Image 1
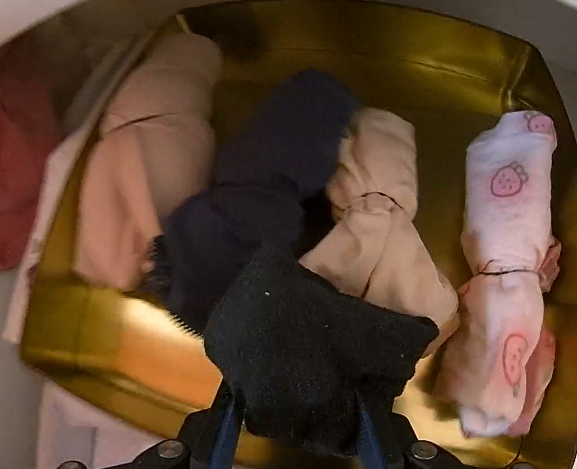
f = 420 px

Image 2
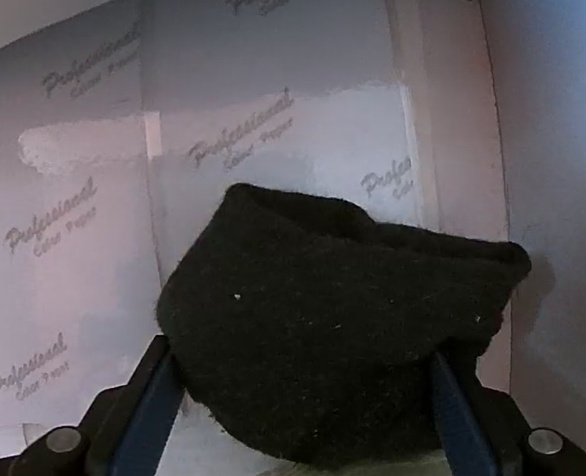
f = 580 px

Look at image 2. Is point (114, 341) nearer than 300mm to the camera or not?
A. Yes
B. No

A

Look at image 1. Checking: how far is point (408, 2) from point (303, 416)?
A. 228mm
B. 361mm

B

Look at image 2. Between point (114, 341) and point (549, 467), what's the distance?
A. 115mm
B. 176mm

A

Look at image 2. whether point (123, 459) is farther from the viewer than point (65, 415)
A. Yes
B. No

B

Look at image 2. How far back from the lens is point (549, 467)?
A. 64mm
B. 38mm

A

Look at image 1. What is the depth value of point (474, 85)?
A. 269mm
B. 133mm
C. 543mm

A

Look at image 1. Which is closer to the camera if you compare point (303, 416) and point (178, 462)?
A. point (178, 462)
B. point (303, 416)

A

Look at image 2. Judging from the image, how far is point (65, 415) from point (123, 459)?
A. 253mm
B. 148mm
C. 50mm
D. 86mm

D

